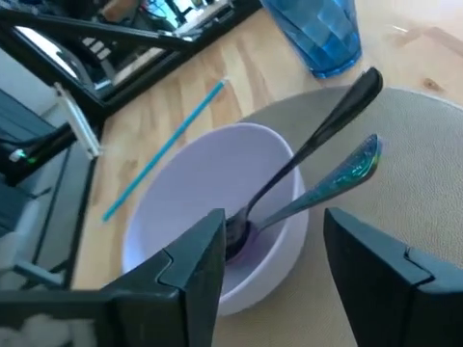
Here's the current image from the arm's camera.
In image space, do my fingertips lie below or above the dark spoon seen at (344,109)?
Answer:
below
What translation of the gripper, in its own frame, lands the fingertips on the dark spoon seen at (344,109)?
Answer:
right 3.9 cm, up 2.8 cm and forward 7.2 cm
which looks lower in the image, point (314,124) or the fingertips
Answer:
the fingertips
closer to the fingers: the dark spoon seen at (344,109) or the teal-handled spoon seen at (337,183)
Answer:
teal-handled spoon
